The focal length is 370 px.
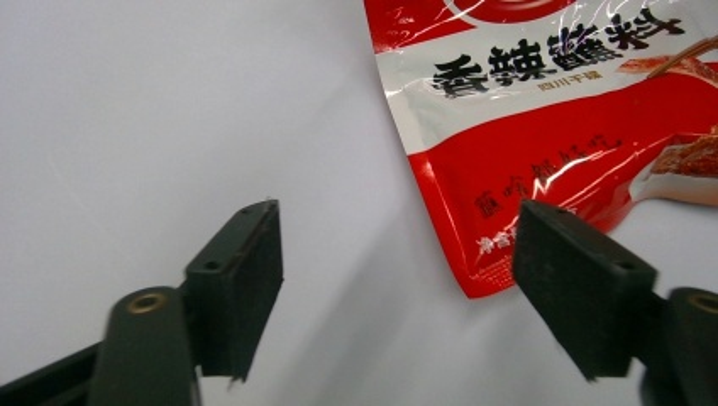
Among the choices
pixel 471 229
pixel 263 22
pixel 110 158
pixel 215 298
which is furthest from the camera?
pixel 263 22

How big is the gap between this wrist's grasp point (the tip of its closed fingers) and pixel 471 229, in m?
0.037

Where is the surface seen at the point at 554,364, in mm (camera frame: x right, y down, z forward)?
(69, 57, 128)

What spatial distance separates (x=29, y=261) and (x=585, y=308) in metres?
0.217

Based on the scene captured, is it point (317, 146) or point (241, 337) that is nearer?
point (241, 337)

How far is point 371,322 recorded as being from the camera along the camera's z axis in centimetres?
14.0

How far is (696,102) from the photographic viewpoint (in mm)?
139

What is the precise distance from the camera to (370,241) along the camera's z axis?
0.504ft

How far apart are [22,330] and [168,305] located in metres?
0.143

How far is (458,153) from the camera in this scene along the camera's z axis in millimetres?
149

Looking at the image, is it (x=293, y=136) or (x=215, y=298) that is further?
(x=293, y=136)

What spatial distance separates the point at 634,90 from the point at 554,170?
0.185ft

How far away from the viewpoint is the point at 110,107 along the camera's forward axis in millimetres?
202

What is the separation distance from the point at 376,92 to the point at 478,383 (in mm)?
138

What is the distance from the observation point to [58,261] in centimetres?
16.5

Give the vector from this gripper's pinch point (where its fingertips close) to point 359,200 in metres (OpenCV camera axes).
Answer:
(-0.010, -0.007, 0.050)

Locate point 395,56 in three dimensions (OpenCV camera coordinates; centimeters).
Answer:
(2.0, -7.7, 19.3)

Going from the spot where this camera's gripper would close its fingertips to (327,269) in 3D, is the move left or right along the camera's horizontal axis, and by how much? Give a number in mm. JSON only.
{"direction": "left", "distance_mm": 23}

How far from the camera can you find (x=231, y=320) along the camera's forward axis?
0.068 meters

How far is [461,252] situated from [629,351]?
0.064 meters

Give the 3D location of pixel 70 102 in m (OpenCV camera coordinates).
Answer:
(-0.164, -0.057, 0.207)

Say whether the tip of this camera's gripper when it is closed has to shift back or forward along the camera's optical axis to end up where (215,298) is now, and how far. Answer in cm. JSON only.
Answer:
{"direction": "back", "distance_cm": 4.6}

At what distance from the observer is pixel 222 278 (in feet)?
0.217

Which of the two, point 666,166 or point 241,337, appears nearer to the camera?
point 241,337

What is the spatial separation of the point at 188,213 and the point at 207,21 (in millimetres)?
131

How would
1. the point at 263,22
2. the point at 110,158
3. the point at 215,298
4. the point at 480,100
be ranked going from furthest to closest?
the point at 263,22
the point at 110,158
the point at 480,100
the point at 215,298

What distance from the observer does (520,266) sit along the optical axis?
0.095 meters
